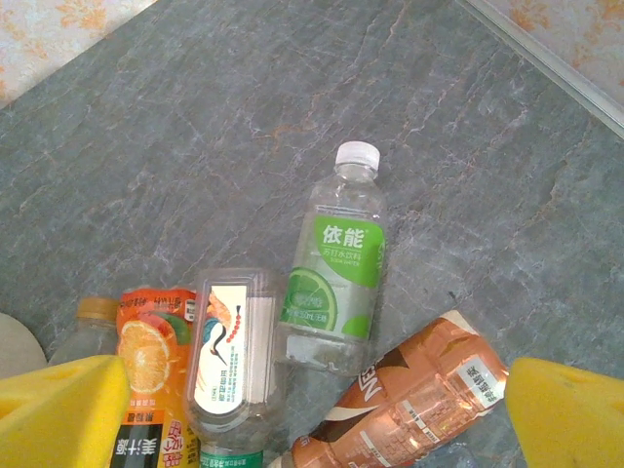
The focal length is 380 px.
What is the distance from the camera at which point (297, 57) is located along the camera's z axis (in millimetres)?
374

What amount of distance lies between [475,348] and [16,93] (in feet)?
1.83

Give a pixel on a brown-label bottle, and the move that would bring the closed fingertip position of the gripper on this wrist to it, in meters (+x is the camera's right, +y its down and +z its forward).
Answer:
(409,400), offset (0.050, 0.056, 0.110)

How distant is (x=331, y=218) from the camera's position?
249 mm

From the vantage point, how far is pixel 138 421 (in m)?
0.24

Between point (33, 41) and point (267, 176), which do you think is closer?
point (267, 176)

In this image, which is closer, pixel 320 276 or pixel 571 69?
pixel 320 276

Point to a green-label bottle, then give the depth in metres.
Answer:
(336, 263), 0.239 metres

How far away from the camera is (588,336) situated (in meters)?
0.24

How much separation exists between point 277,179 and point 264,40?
16.3cm

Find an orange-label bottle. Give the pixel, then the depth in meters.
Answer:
(151, 370), 0.245 meters

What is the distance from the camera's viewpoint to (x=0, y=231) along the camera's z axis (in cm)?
39.4

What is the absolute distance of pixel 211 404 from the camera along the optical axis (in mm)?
228

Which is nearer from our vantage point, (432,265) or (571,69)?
(432,265)

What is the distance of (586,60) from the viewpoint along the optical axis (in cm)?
34.0

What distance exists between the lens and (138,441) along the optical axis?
0.23 metres

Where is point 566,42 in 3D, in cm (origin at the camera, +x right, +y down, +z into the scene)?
(23.1, -17.3, 34.7)

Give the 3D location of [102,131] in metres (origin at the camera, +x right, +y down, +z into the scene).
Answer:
(-0.228, -0.107, 0.405)

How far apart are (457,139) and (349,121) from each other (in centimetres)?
9.3

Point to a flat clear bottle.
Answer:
[229, 357]

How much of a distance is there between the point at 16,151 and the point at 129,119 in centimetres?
14.7
